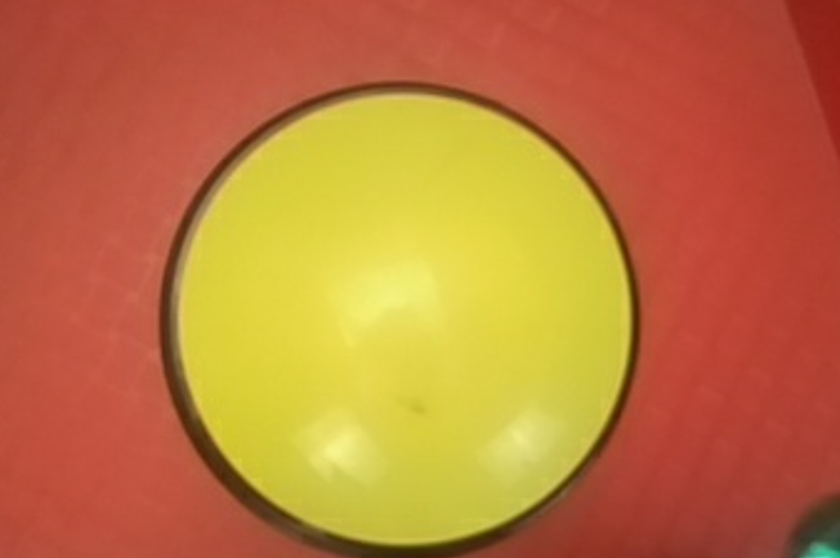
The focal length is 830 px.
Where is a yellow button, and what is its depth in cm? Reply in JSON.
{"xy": [402, 317], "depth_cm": 12.5}
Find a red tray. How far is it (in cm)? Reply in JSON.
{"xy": [13, 13], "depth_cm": 15.1}
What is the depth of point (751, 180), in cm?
16.7
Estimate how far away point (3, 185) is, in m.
0.151
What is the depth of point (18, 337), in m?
0.151
